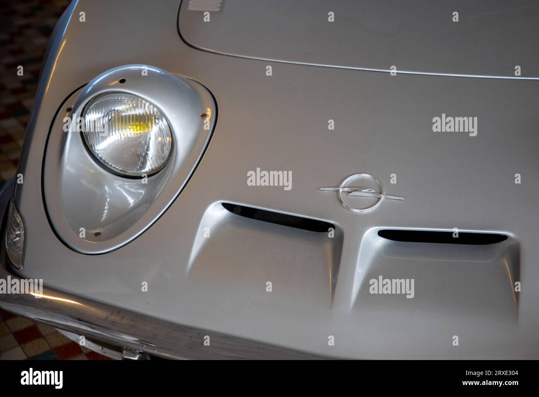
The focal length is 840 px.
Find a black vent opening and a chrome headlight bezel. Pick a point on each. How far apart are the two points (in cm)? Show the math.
Black vent opening: at (441, 236), depth ≈ 134.2 cm
Chrome headlight bezel: at (124, 122), depth ≈ 142.6 cm
Gap across the image ≈ 55.8 cm
Depth gap = 142.6 − 134.2 = 8.4 cm
Straight-line distance = √(gap across the image² + depth gap²) = √(55.8² + 8.4²) = 56.4 cm
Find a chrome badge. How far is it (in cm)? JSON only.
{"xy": [362, 192], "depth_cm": 135.2}
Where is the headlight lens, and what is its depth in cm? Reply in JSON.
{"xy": [127, 133], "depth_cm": 143.1}
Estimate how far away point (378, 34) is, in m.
1.53
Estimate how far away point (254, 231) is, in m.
1.38
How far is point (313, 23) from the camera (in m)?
1.57
